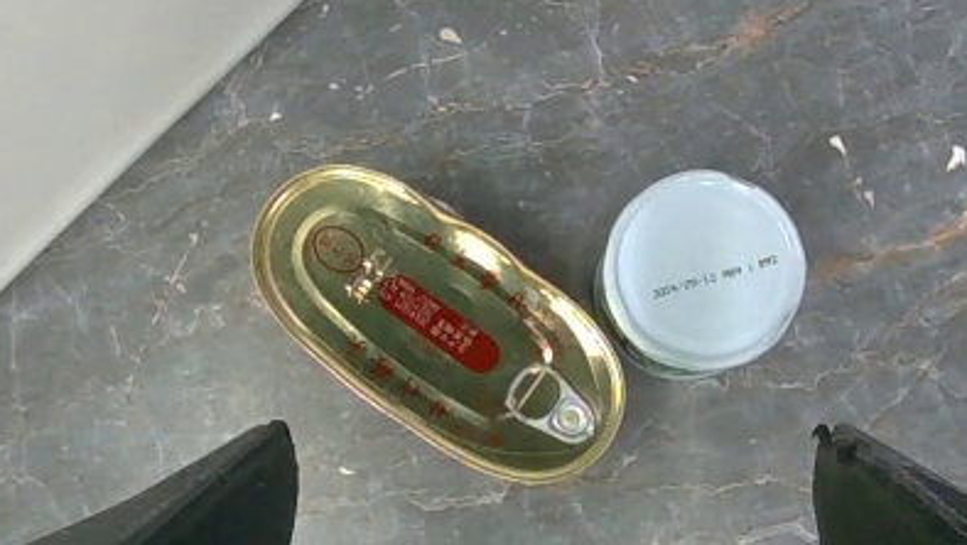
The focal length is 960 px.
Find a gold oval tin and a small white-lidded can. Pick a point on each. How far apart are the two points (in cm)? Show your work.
Gold oval tin: pixel (435, 320), depth ≈ 34.0 cm
Small white-lidded can: pixel (700, 271), depth ≈ 30.8 cm
Difference in the image plane ≈ 9.0 cm
Depth difference = 34.0 − 30.8 = 3.2 cm
Distance = √(difference in the image plane² + depth difference²) = √(9.0² + 3.2²) = 9.6 cm
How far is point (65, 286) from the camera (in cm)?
38.2
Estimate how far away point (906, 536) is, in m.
0.111
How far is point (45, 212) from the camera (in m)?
0.359
